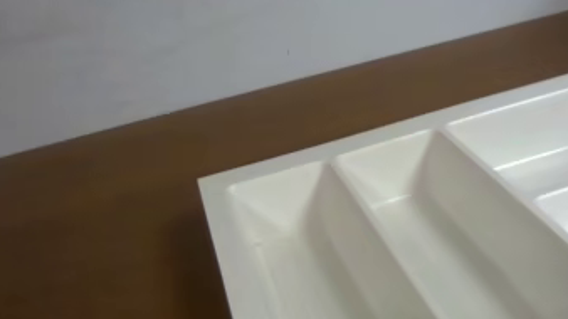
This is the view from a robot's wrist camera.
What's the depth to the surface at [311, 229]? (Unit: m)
Roughly 0.383 meters.
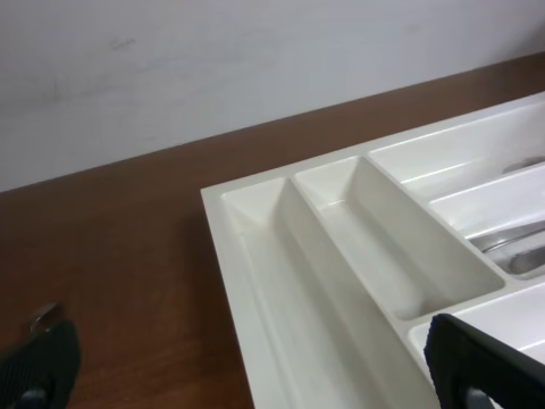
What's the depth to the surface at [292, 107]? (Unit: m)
Roughly 0.625 meters.
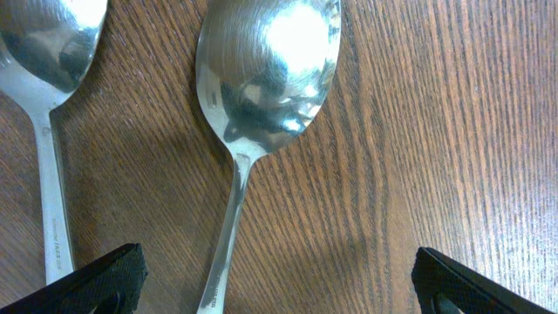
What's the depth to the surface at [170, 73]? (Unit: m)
Roughly 0.098 meters.
